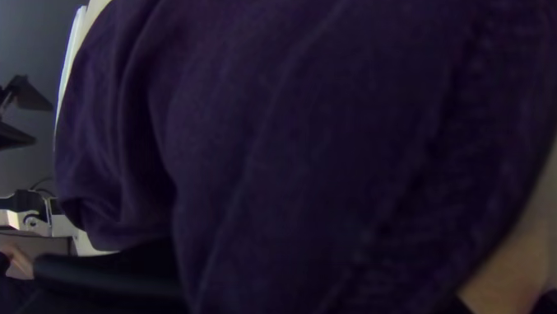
How far from the spot at x=34, y=125 is the spot at x=46, y=146 (cm)? Answer in JSON.
Answer: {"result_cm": 12.1}
is the spot at x=36, y=31 further away than 60 cm from cam
Answer in JSON.
Answer: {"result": true}
quick q: the spot at x=46, y=146 farther from cam than the spot at x=81, y=32? Answer in JSON.
Answer: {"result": true}
Check which of the spot at x=66, y=218 and the spot at x=34, y=125 is farther from the camera. Answer in JSON.
Answer: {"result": "spot at x=34, y=125"}
In this picture, how far from the camera is the spot at x=34, y=205 (cm)? Answer in JSON.
Answer: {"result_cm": 41.7}
Estimate how far from the lens the spot at x=35, y=166 is. (in cm) Answer in JSON.
Answer: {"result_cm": 101.1}
Based on this photo, what's the distance between the spot at x=81, y=32 and the spot at x=34, y=205 (cm)? Answer in JSON.
Answer: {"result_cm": 39.6}
